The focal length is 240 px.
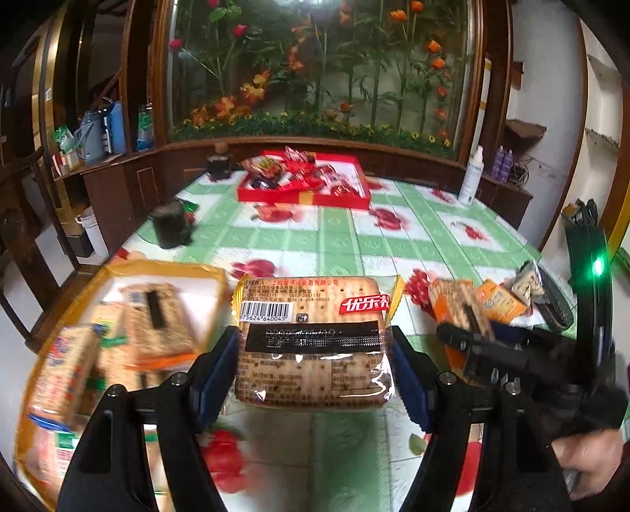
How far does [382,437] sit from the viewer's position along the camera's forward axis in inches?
6.00

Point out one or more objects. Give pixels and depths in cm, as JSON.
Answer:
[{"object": "cracker pack", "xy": [313, 339], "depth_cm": 10.2}, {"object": "part-filled yellow box", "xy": [118, 276], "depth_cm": 23.9}]

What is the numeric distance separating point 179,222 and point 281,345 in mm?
294

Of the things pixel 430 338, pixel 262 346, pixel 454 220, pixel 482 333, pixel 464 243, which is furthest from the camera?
pixel 454 220

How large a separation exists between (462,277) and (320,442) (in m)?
0.303

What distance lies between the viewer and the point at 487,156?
45.11 inches

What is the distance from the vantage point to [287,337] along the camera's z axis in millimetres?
103

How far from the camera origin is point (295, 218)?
0.412 metres

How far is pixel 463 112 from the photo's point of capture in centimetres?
104.2

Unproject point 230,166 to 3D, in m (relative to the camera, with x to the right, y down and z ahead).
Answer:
(-0.209, -0.250, 0.555)

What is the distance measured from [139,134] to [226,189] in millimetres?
1181

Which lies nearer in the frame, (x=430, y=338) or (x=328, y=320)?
(x=328, y=320)

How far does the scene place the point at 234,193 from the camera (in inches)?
19.05

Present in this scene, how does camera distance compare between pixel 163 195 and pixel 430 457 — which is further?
pixel 163 195

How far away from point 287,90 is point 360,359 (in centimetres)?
133.6

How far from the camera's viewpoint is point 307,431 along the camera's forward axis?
0.157 meters

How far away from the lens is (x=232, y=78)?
94.4 cm

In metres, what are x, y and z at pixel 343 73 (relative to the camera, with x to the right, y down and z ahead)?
(0.160, -1.012, 0.975)
